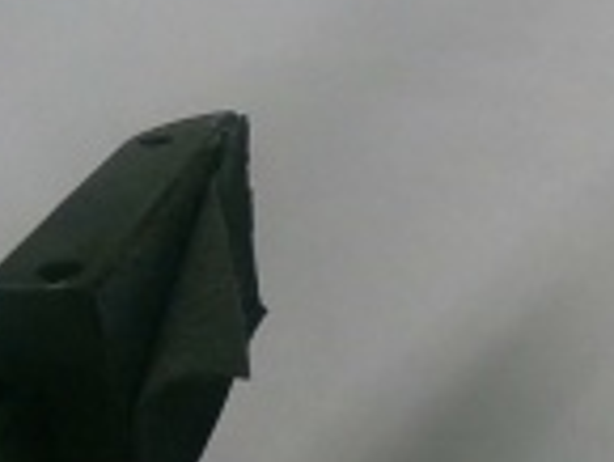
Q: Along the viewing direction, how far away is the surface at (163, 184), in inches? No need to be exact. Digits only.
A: 4
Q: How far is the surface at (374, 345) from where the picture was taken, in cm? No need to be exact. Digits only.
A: 15
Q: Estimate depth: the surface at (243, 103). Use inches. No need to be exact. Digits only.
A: 7
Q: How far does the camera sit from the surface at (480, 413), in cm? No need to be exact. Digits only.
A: 15
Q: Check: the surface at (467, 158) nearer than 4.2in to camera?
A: No
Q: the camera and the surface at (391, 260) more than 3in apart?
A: Yes
